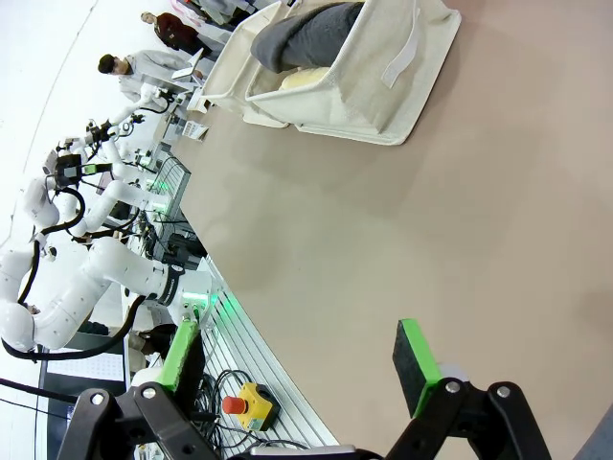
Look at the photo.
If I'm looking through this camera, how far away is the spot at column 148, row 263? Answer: The spot at column 148, row 263 is at a depth of 94.9cm.
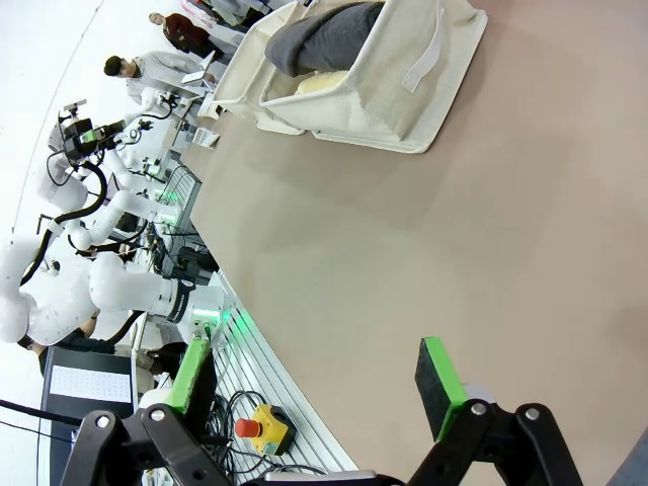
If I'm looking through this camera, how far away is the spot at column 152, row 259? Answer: The spot at column 152, row 259 is at a depth of 221.4cm.
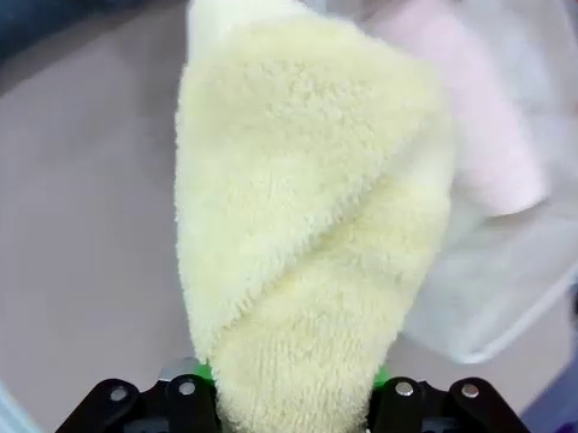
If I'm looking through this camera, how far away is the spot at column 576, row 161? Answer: The spot at column 576, row 161 is at a depth of 33.8cm.
